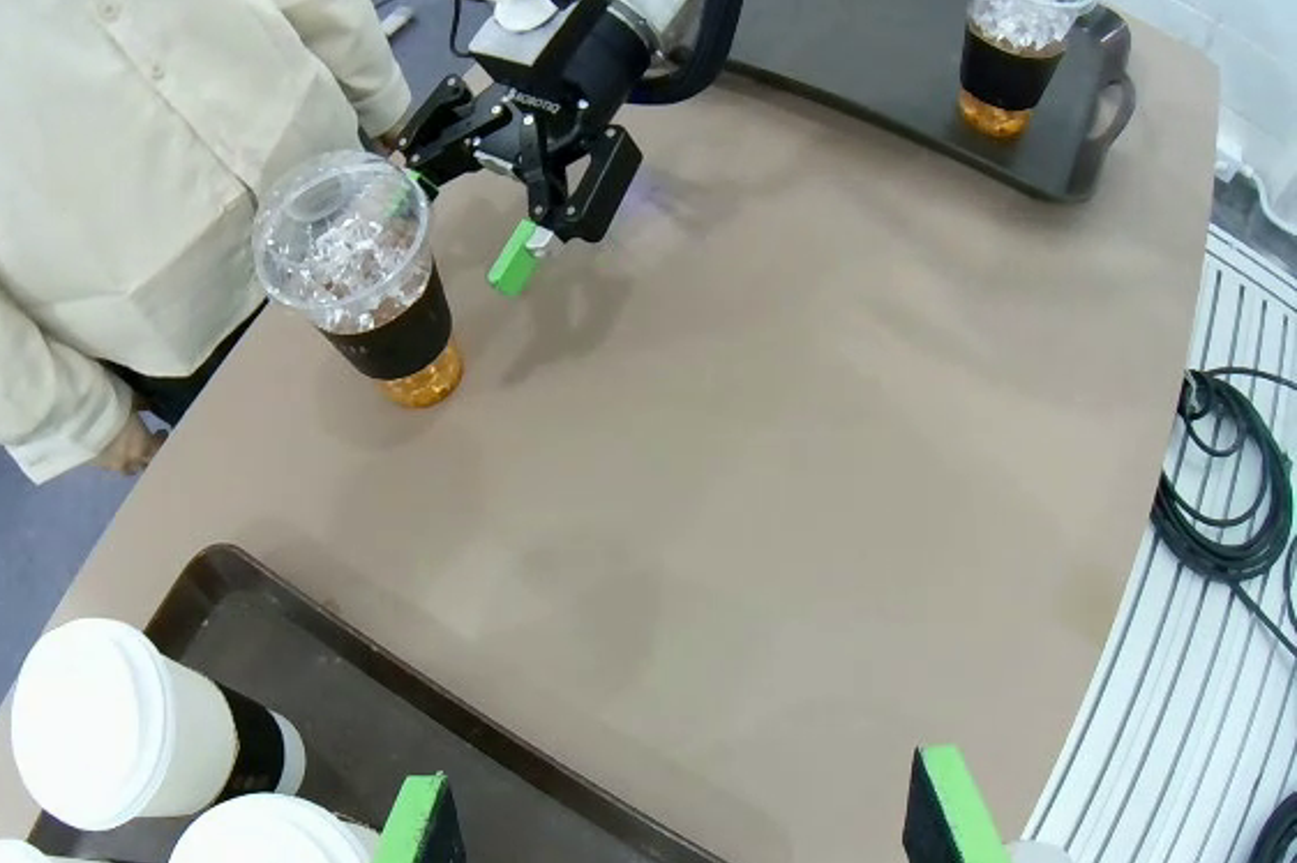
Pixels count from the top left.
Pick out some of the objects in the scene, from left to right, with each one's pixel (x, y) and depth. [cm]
white paper cup: [109, 730]; 29.4 cm
clear plastic cup: [342, 241]; 38.5 cm

